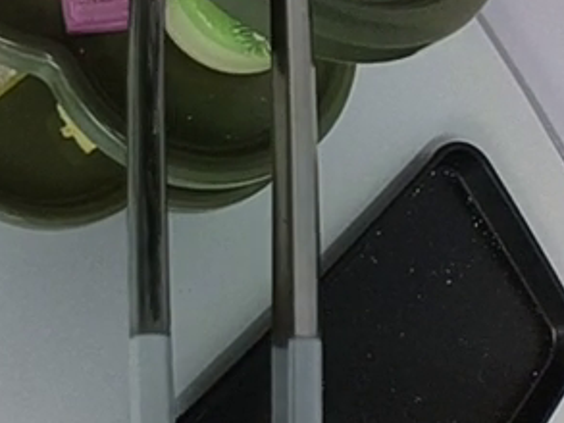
Query: Does the point at (x=512, y=191) sit beyond the 100 centimetres mark from the camera?
Options: Yes | No
Result: No
Query: Order the point at (x=237, y=260) and the point at (x=51, y=27) by distance to the camera: which is closest?
Options: the point at (x=237, y=260) | the point at (x=51, y=27)
Result: the point at (x=51, y=27)
Query: The point at (x=307, y=214) is how far from the camera?
Options: 13.5 centimetres | 20.1 centimetres | 9.0 centimetres
Result: 9.0 centimetres
Query: Range to the point at (x=197, y=381)?
Options: 39.2 centimetres | 4.1 centimetres | 18.4 centimetres | 8.6 centimetres
Result: 39.2 centimetres
Query: i need the depth for the point at (x=439, y=422)
Options: 47.9 centimetres | 235.1 centimetres | 81.4 centimetres | 138.4 centimetres
Result: 47.9 centimetres
Query: Need depth of the point at (x=89, y=314) from the camera.
Options: 36.4 centimetres | 18.7 centimetres
Result: 36.4 centimetres
